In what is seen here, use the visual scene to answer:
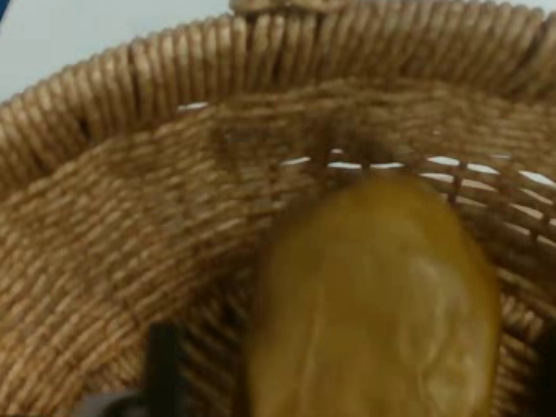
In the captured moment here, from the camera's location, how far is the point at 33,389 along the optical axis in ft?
0.727

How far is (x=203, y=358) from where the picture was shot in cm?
23.3

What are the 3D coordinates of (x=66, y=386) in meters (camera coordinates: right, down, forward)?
(-0.051, 0.043, 0.225)

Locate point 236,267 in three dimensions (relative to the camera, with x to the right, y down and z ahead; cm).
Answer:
(-1.0, 1.5, 23.1)

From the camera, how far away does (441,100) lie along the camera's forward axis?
0.640ft

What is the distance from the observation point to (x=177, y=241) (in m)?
0.222

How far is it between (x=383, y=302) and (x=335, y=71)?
46 mm

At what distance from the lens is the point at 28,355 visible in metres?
0.217

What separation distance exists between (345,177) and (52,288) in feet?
0.236

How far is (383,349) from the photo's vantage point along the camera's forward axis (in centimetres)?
17.9

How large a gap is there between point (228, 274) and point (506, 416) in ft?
0.240

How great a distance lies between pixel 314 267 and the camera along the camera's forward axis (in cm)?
18.5

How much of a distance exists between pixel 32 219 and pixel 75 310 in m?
0.033

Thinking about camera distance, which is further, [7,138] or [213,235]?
[213,235]

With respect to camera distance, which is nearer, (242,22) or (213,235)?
(242,22)

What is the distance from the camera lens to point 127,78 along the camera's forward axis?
0.575 feet

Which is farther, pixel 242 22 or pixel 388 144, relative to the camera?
pixel 388 144

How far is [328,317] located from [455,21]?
6.0 centimetres

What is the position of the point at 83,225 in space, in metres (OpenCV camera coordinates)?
(-0.043, 0.004, 0.207)

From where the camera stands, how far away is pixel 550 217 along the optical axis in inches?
8.58

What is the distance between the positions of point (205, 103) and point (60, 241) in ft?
0.152
